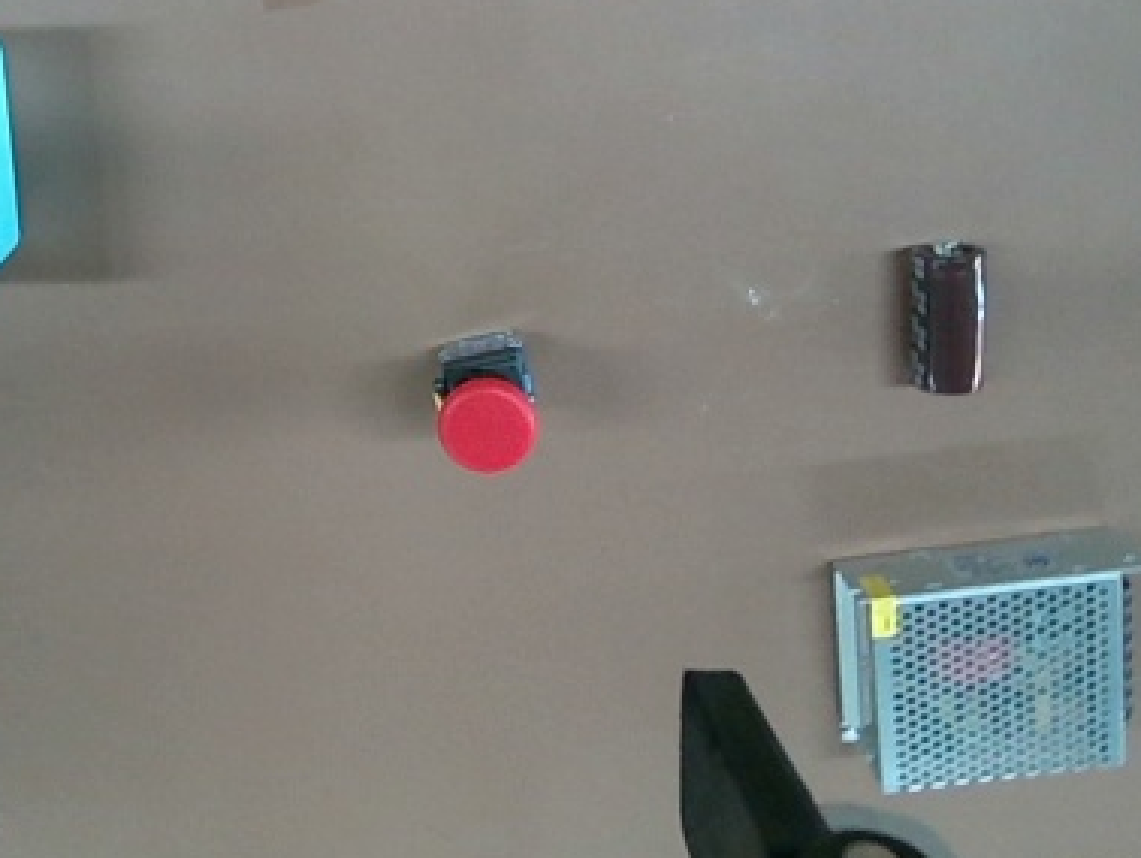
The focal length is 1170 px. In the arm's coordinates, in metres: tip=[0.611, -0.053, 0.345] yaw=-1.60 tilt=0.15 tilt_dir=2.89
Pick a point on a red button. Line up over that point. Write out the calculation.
Red button: pixel (490, 427)
Where the gripper would land: (420, 210)
Error right in the picture ≈ 0.028 m
Error up in the picture ≈ -0.070 m
Picture right, in the arm's axes = (cos(yaw), sin(yaw)) = (cos(-1.60), sin(-1.60)) = (-0.029, -1.000)
Picture up, in the arm's axes = (-sin(yaw), cos(yaw)) = (1.000, -0.029)
Move = error right · picture right + error up · picture up = 0.028 · (-0.029, -1.000) + (-0.070) · (1.000, -0.029) = (-0.071, -0.026) m
Goal = tip + move = (0.611, -0.053) + (-0.071, -0.026) = (0.540, -0.079) m
Length of the move = √((-0.071)² + (-0.026)²) = 0.076 m
Lined up to begin with (within 0.02 m)? 0.076 ≥ 0.02, so no
